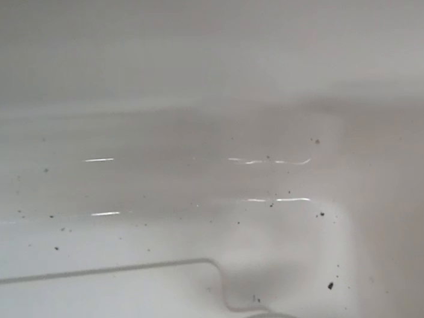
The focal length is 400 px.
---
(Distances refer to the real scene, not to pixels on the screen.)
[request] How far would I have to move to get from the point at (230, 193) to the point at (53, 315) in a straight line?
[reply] 7.9 cm
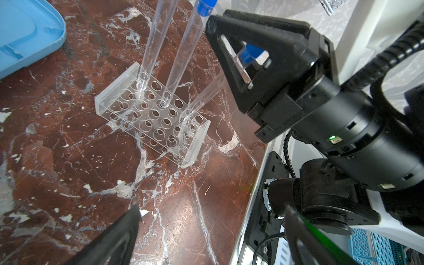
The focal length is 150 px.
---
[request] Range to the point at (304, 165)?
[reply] 24.1 cm
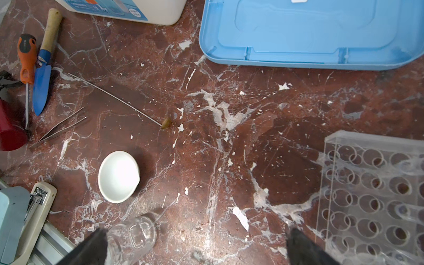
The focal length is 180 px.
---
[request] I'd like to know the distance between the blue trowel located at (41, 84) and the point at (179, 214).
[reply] 36.4 cm
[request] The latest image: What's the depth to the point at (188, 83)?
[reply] 26.4 cm
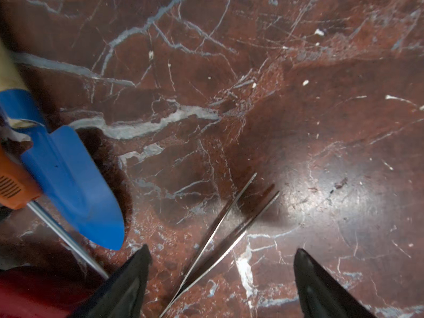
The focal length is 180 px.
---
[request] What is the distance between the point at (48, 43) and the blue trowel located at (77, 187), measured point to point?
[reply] 9.5 cm
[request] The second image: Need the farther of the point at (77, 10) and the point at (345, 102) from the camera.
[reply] The point at (77, 10)
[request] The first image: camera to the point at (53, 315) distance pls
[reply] 15.7 cm
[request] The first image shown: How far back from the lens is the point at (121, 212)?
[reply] 15.8 cm
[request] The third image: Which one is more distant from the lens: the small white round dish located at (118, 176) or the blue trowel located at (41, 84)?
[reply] The blue trowel
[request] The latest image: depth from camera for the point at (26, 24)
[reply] 12.5 cm
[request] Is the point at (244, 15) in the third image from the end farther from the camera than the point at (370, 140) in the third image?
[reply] No
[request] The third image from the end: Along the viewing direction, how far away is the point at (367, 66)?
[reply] 9.2 cm
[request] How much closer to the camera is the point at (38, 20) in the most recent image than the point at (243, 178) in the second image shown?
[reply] 16.7 cm
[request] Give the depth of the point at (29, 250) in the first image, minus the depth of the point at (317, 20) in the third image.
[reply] -7.5 cm
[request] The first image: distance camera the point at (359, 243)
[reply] 15.2 cm
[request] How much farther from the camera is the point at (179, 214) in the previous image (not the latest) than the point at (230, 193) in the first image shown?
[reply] 7.5 cm
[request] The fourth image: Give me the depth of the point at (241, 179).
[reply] 12.5 cm
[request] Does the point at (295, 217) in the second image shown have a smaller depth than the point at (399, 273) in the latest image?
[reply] Yes
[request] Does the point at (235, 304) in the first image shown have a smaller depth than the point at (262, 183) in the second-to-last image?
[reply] Yes
